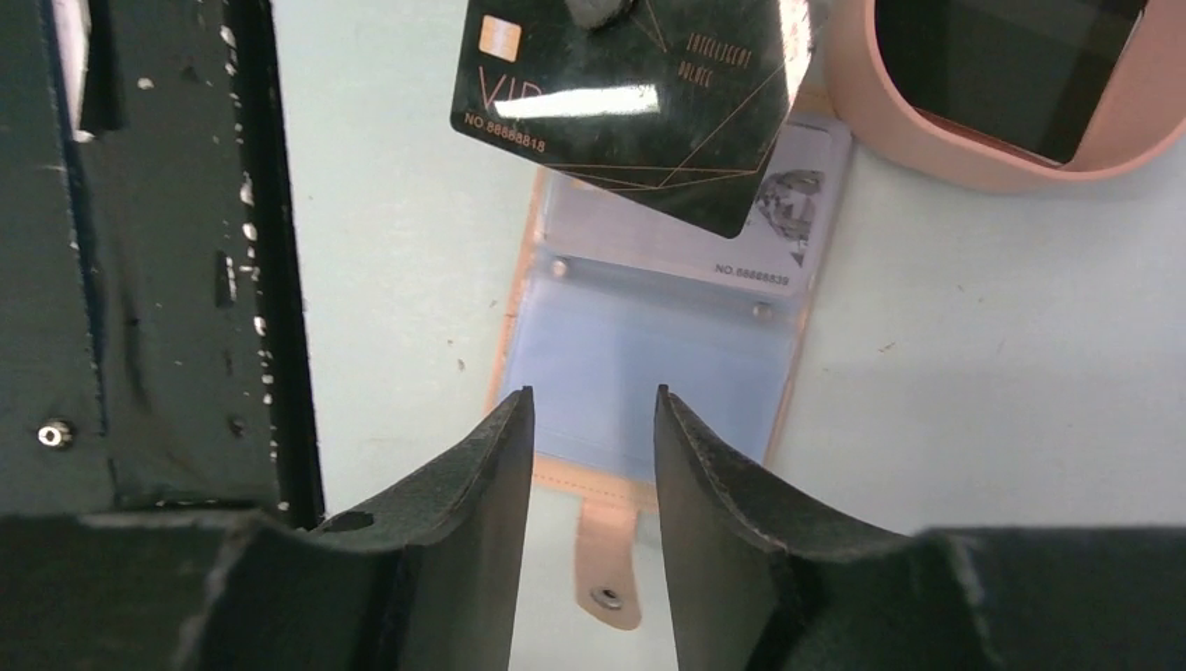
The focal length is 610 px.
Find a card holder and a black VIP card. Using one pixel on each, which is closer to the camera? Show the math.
Card holder: at (656, 304), depth ≈ 20.7 cm
Black VIP card: at (639, 104), depth ≈ 14.3 cm
Depths: 14.3 < 20.7
Closer: black VIP card
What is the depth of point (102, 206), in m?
0.210
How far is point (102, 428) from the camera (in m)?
0.215
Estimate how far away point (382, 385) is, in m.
0.219
